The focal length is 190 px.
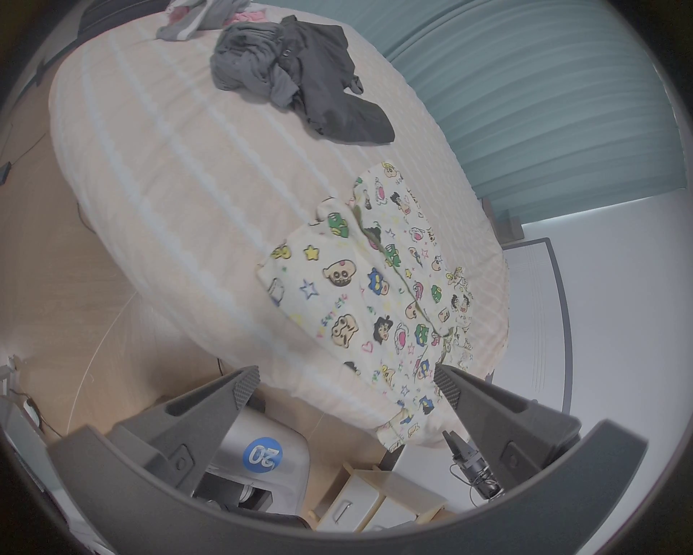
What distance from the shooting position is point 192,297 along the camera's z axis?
162 mm

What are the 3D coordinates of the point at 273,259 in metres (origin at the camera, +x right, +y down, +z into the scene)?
(-0.086, -0.021, 0.214)

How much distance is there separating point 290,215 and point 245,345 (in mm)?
175

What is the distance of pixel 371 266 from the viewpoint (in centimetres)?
31.7

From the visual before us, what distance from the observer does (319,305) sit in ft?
0.806

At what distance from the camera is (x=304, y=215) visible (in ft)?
0.832

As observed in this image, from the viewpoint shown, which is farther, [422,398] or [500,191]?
[500,191]

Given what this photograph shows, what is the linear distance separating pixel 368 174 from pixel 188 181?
1.016ft

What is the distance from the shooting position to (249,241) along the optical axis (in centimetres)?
20.2

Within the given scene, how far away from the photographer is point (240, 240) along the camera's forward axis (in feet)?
0.643

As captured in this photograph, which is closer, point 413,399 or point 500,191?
point 413,399

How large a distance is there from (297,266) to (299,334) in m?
0.086

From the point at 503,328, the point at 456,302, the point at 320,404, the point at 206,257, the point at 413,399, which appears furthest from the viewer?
the point at 503,328

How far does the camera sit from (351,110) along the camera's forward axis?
0.998 ft

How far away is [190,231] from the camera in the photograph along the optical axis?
162mm

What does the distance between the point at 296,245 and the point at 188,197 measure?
144 mm

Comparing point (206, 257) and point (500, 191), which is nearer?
point (206, 257)

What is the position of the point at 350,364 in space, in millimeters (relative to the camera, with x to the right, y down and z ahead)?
(7, 130, 263)

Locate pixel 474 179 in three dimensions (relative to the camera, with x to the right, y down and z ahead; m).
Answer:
(1.090, -0.827, 1.269)

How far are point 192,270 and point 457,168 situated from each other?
1.264 meters

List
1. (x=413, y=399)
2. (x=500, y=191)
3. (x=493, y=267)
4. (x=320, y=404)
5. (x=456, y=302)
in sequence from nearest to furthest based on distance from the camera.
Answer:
1. (x=320, y=404)
2. (x=413, y=399)
3. (x=456, y=302)
4. (x=493, y=267)
5. (x=500, y=191)

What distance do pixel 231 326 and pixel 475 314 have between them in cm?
79.4

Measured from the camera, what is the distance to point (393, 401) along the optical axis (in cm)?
30.7
